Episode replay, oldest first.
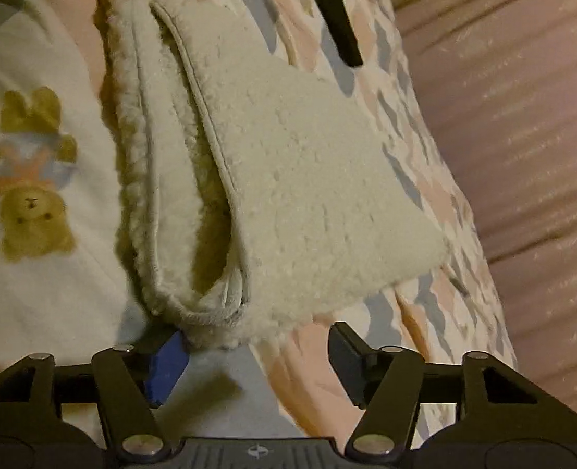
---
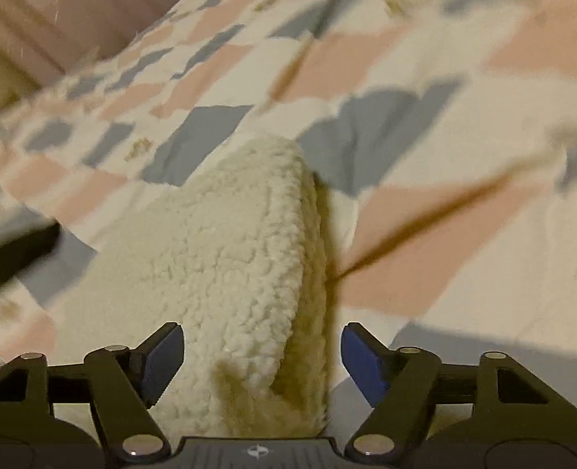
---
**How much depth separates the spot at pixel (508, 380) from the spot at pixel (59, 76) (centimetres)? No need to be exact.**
153 centimetres.

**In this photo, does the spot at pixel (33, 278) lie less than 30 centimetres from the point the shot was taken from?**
Nope.

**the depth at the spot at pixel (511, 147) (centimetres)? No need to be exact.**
24 centimetres.

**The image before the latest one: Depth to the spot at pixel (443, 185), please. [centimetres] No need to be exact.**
111 centimetres.

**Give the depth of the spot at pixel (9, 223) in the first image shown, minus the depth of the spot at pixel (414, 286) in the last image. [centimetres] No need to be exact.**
-11 centimetres.

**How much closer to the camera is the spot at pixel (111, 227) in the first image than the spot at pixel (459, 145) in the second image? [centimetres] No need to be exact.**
11 centimetres.

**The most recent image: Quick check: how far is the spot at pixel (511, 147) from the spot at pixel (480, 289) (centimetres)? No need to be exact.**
11 centimetres.

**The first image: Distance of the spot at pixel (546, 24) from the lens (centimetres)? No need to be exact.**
152 centimetres.

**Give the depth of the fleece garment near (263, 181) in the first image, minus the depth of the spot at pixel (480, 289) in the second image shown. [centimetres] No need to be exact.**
3 centimetres.

